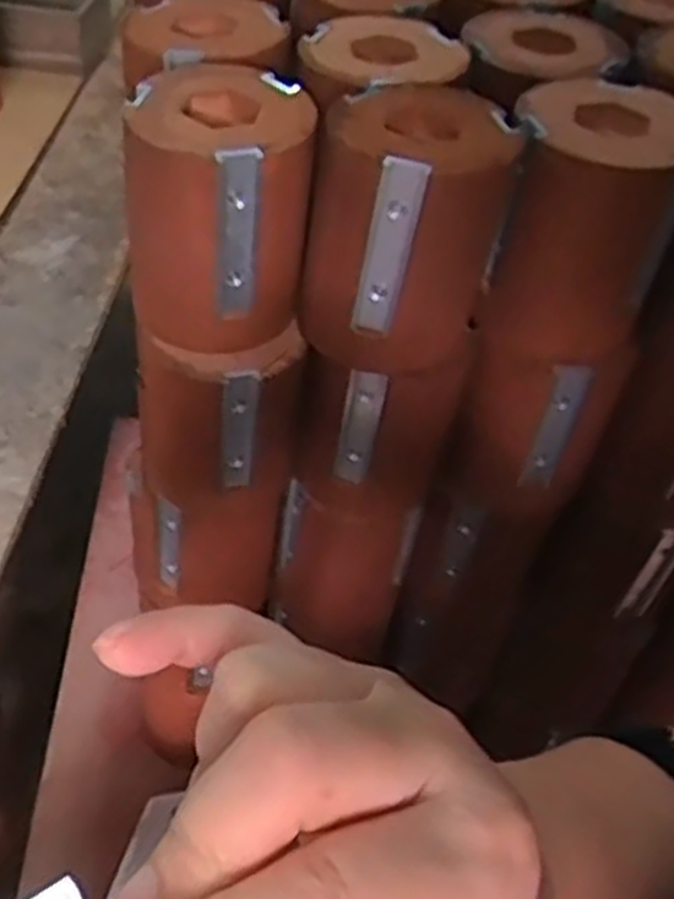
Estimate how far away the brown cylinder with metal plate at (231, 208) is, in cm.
41.5
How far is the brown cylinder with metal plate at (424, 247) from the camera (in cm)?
41.2
